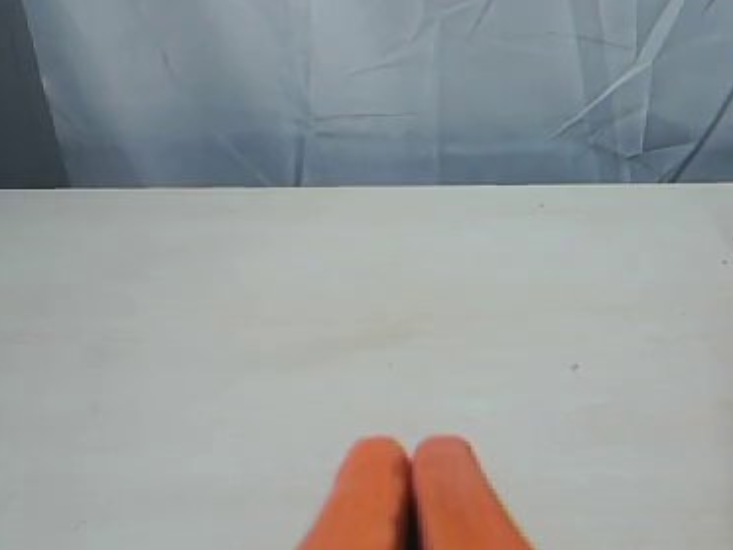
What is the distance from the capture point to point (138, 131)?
747 mm

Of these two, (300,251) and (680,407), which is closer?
(680,407)

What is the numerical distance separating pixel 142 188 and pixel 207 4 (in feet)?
0.515

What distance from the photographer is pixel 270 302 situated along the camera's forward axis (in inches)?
22.00

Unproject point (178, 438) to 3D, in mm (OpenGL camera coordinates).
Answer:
(-86, -75, -451)

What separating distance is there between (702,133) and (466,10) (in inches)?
7.82

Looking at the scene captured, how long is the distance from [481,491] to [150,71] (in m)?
0.671

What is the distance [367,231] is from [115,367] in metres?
0.198

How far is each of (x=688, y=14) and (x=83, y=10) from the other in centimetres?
43.1

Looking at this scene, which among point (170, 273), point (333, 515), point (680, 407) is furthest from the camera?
point (170, 273)

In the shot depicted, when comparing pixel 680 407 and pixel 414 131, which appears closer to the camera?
pixel 680 407

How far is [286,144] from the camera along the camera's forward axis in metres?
0.742

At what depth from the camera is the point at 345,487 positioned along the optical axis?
102 mm

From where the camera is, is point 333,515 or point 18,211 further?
point 18,211

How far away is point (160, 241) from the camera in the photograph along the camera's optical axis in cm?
63.5

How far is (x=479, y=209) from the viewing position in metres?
0.658

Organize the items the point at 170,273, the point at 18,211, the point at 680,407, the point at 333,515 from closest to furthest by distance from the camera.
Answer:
1. the point at 333,515
2. the point at 680,407
3. the point at 170,273
4. the point at 18,211

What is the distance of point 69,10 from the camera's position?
0.708 meters

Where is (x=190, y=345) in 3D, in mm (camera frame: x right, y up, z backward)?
(-94, -38, -520)

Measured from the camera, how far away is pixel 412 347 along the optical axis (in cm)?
50.9

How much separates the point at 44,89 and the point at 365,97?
9.58 inches

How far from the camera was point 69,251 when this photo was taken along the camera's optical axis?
625mm

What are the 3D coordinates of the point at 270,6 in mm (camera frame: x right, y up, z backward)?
(-68, 192, -693)
